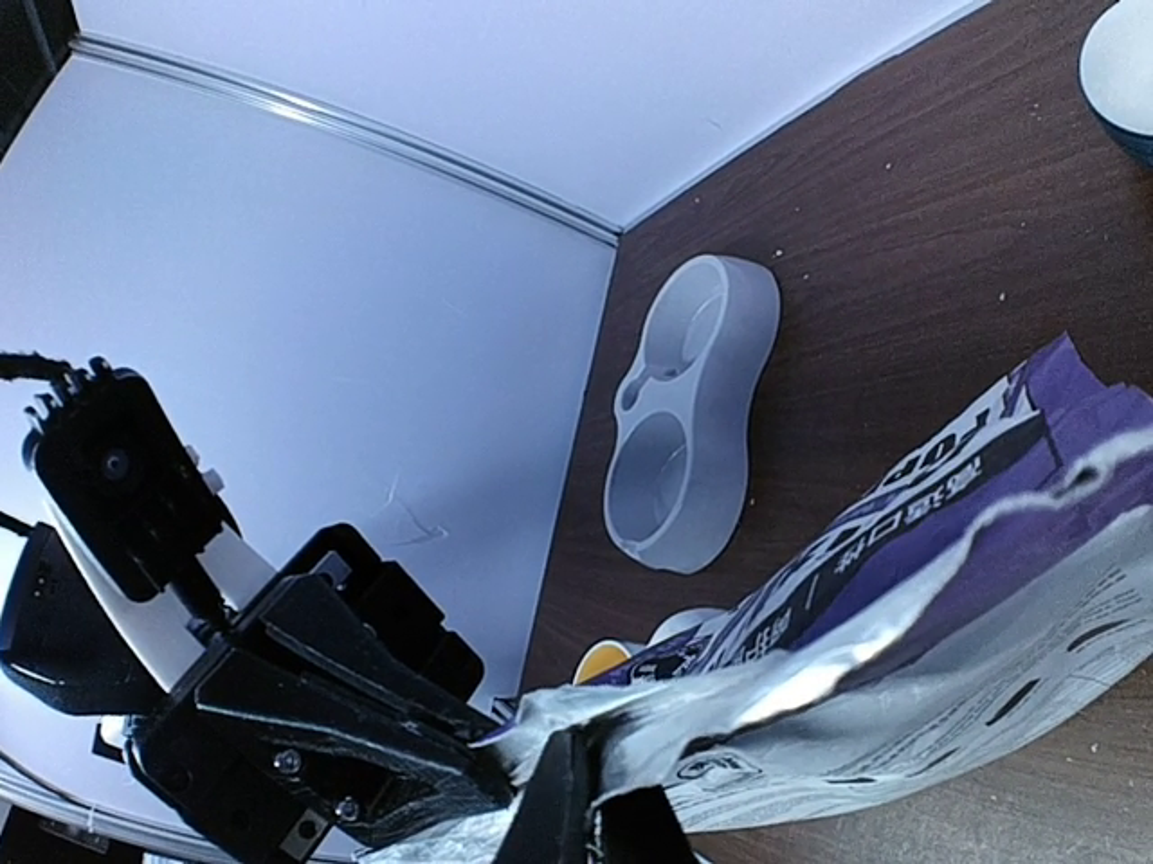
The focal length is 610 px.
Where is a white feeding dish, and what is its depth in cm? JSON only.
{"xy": [698, 485], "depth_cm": 48.5}
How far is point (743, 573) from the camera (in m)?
0.467
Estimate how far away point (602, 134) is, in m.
0.726
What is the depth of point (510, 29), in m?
0.579
